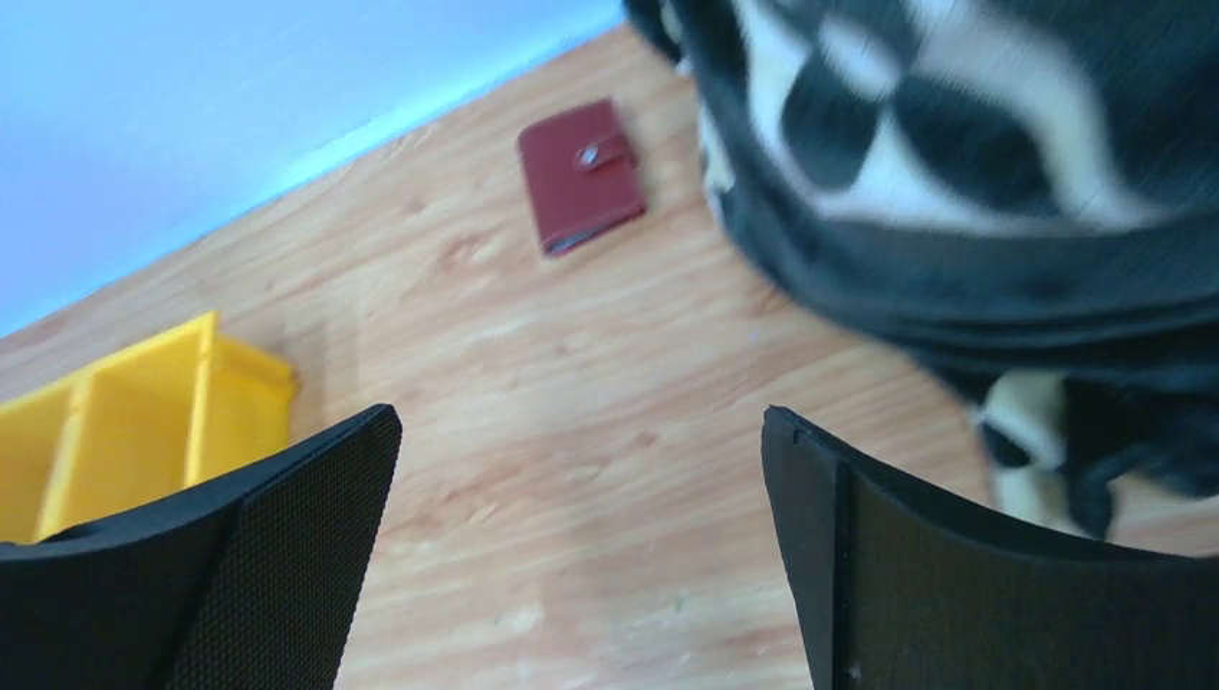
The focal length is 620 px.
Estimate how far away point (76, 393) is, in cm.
42.6
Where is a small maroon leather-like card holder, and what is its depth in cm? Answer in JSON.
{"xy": [577, 157], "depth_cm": 42.5}
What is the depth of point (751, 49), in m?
0.177
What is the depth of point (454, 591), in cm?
35.2
